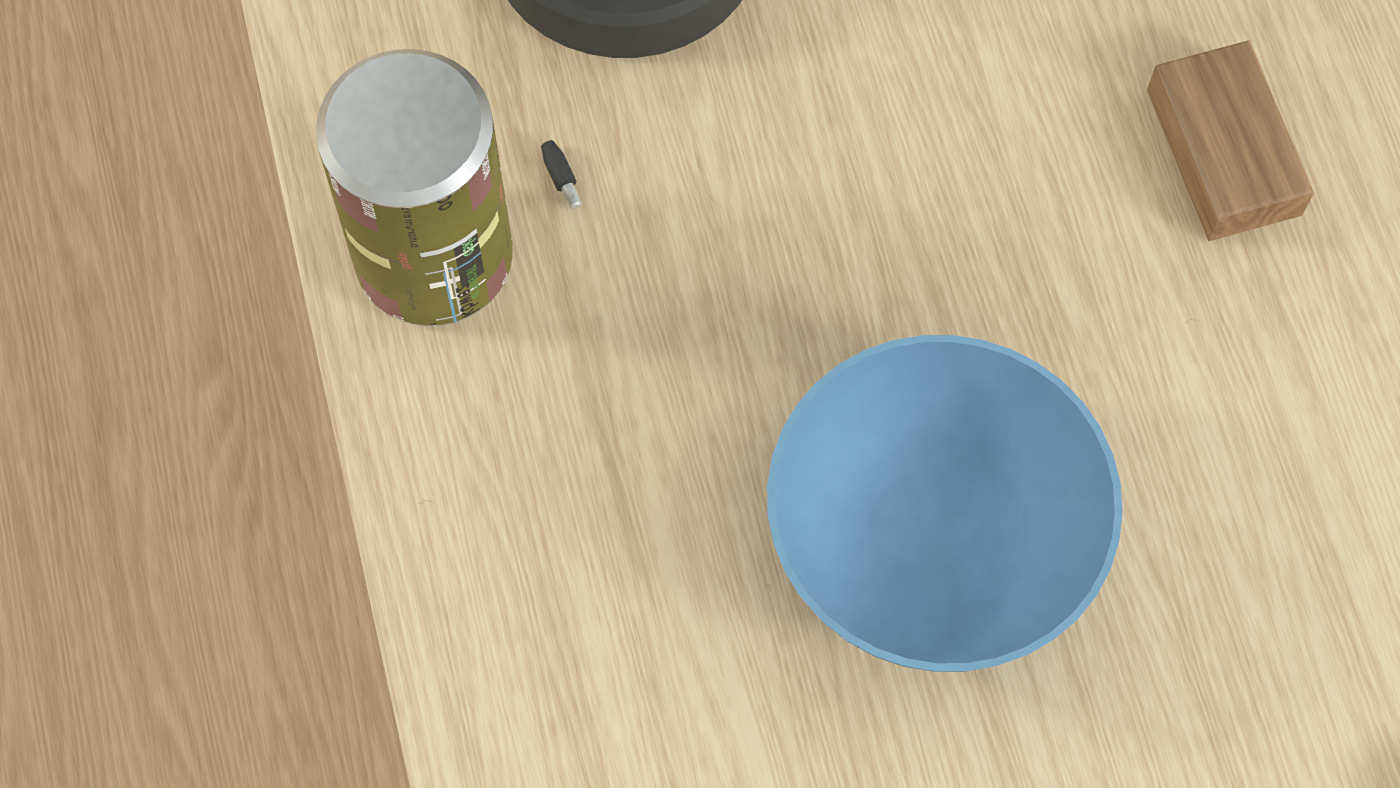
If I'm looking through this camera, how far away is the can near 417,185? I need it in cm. approximately 94.5 cm
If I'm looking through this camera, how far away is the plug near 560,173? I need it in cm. approximately 107.3 cm
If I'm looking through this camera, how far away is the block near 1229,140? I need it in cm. approximately 106.1 cm
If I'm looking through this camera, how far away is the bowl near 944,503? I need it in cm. approximately 102.6 cm
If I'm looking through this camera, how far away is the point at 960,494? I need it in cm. approximately 102.7 cm
